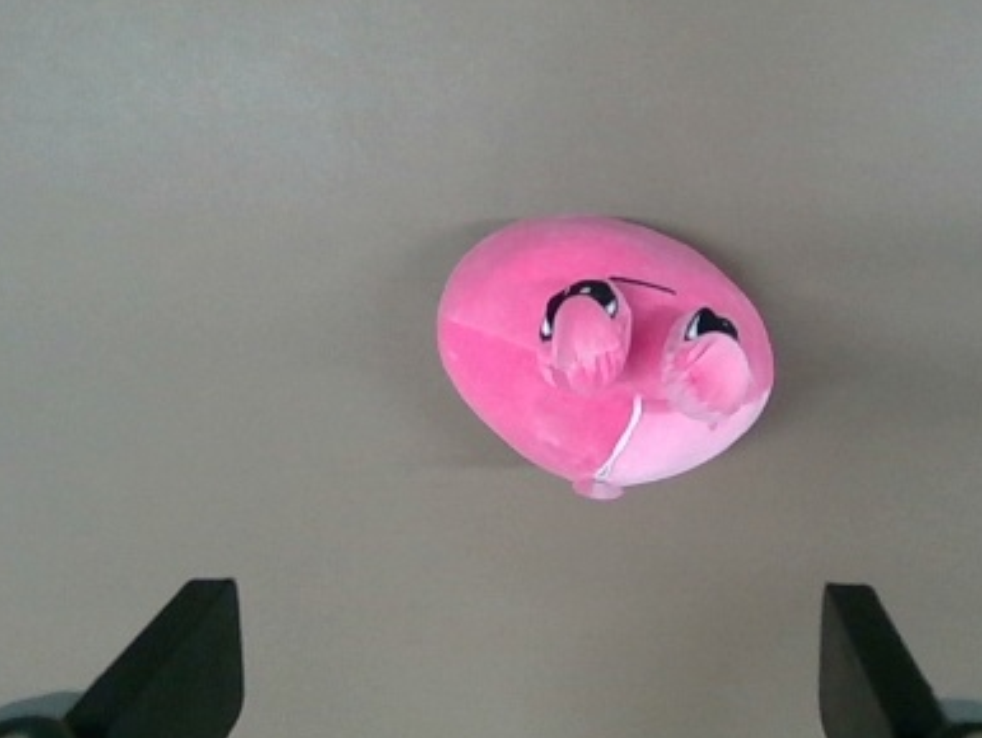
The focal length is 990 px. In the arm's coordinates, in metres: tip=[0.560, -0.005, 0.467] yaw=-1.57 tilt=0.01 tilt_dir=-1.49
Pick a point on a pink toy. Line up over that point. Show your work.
Pink toy: at (599, 342)
Going straight down, the gripper lands at: (563, 347)
Gap right in the picture ≈ 0.016 m
Gap up in the picture ≈ 0.002 m
Picture right, in the arm's axes = (cos(yaw), sin(yaw)) = (cos(-1.57), sin(-1.57)) = (0.001, -1.000)
Picture up, in the arm's axes = (-sin(yaw), cos(yaw)) = (1.000, 0.001)
Move = gap right × picture right + gap up × picture up = 0.016 × (0.001, -1.000) + 0.002 × (1.000, 0.001) = (0.002, -0.016) m
Goal = tip + move = (0.560, -0.005) + (0.002, -0.016) = (0.562, -0.021) m
Distance to move = √(0.002² + (-0.016)²) = 0.016 m
Lined up already (within 0.02 m)? 0.016 < 0.02, so yes
